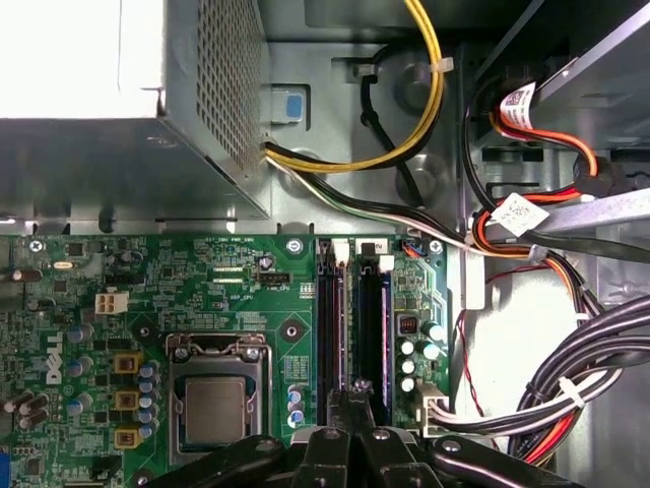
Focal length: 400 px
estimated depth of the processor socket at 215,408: 198 millimeters
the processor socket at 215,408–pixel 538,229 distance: 165 millimeters
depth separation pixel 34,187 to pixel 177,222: 85 millimeters
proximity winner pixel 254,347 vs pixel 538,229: Pixel 538,229
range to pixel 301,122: 222 millimeters
